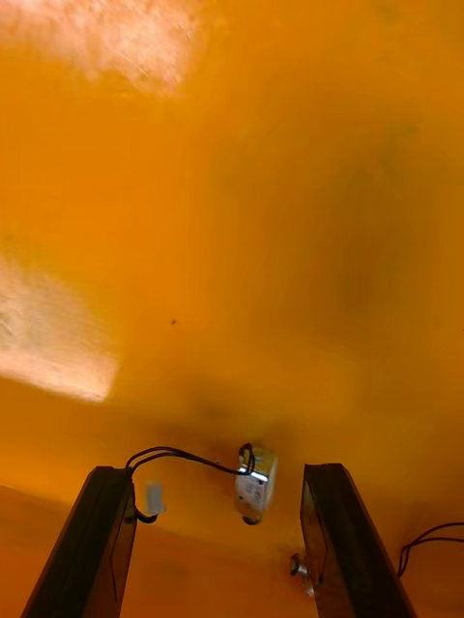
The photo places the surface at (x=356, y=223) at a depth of 94 millimetres.
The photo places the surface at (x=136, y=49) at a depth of 81 millimetres.
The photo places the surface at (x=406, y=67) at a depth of 80 millimetres.
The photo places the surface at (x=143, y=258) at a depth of 101 millimetres.
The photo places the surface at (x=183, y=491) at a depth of 136 millimetres.
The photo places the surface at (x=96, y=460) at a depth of 132 millimetres.
